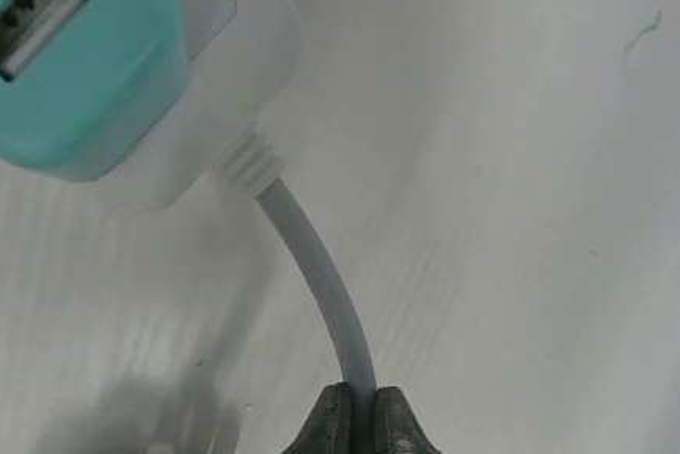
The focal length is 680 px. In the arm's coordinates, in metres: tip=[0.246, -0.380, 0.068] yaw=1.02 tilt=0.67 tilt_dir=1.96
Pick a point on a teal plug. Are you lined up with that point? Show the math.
Teal plug: pixel (27, 29)
Where the gripper would land if lowered straight down: (282, 320)
Error right in the image: about -0.055 m
Error up in the image: about 0.074 m
Image right, in the arm's axes = (cos(yaw), sin(yaw)) = (cos(1.02), sin(1.02)) = (0.523, 0.852)
Image up, in the arm's axes = (-sin(yaw), cos(yaw)) = (-0.852, 0.523)
Move = error right * image right + error up * image up = -0.055 * (0.523, 0.852) + 0.074 * (-0.852, 0.523) = (-0.092, -0.008) m
New position = tip + move = (0.246, -0.380) + (-0.092, -0.008) = (0.154, -0.388) m
Length of the move = sqrt((-0.092)^2 + (-0.008)^2) = 0.092 m
Lined up (within 0.02 m)? 0.092 >= 0.02, so no
